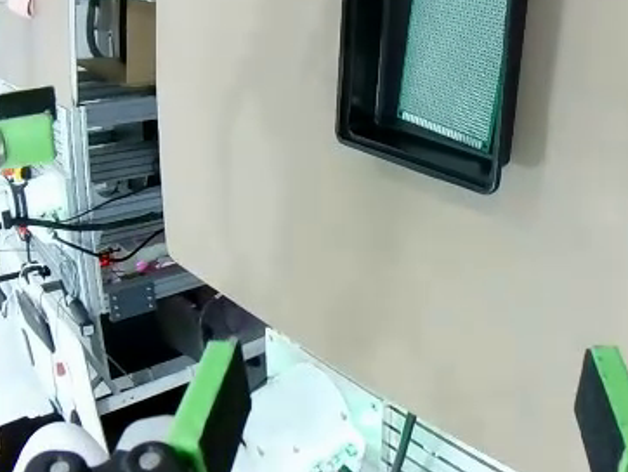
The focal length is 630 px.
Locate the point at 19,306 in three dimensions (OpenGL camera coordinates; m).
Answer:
(-1.181, -0.294, -2.293)

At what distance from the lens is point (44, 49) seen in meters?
1.602

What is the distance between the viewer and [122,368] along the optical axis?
2634 mm

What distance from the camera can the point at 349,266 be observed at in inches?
19.41

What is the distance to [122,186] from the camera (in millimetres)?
2476

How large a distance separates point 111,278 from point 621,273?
1690 millimetres

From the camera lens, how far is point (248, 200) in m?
0.591

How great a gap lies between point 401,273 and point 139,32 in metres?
1.462

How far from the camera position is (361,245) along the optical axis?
475 mm

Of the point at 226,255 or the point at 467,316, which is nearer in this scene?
the point at 467,316

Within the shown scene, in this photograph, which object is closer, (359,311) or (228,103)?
(359,311)

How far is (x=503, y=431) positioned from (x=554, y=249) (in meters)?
0.143

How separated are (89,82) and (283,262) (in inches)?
62.86

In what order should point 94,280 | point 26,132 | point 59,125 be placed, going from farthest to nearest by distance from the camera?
1. point 94,280
2. point 59,125
3. point 26,132

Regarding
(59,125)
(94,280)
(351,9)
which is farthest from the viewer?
(94,280)

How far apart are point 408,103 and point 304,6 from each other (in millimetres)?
134

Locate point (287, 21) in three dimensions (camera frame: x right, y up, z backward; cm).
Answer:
(-2.5, 17.5, -48.9)

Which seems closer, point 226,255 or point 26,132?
point 26,132

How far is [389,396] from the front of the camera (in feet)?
1.613

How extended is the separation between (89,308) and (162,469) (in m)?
1.747

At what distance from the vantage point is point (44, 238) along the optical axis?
5.408ft

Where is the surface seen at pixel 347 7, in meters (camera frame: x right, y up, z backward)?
(0.020, 0.151, -0.391)

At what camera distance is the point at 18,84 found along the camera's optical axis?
76.00 inches
